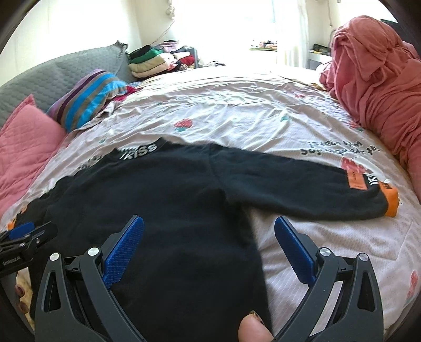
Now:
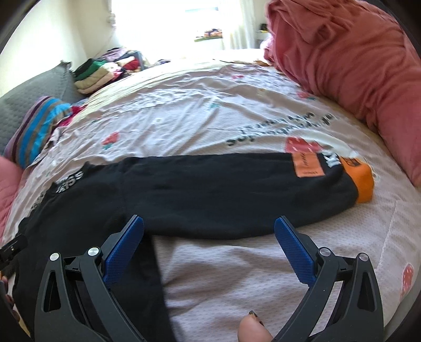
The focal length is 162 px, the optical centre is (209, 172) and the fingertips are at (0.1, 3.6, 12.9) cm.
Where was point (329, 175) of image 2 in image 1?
[370, 190]
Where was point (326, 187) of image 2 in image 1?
[368, 198]
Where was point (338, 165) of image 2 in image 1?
[376, 184]
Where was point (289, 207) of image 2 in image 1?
[345, 205]
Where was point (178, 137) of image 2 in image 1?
[257, 137]
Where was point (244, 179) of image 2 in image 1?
[316, 181]
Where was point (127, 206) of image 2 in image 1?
[221, 182]
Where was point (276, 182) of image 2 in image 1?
[337, 187]
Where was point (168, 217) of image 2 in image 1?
[265, 196]
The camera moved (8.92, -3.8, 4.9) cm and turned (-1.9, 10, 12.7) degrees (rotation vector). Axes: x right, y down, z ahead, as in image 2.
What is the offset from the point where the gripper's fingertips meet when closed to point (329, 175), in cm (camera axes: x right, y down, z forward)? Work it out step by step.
Same point in image 1: (370, 190)
Lens distortion: too large to triangulate
Depth by eye ≈ 16.9 cm
Right of the camera ≈ 15.8 cm
Down from the camera ≈ 0.3 cm
Offset = (right, down, depth) - fingertips = (15.8, 0.3, 16.9) - (0.1, 3.6, 12.9) = (15.7, -3.3, 4.0) cm
Between the fingers? no
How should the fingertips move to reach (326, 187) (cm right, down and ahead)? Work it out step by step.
Same point in image 1: (368, 198)
Lens distortion: too large to triangulate
Depth by eye ≈ 16.2 cm
Right of the camera ≈ 14.7 cm
Down from the camera ≈ 1.8 cm
Offset = (right, down, depth) - fingertips = (14.7, 1.8, 16.2) - (0.1, 3.6, 12.9) = (14.6, -1.8, 3.3) cm
Between the fingers? no
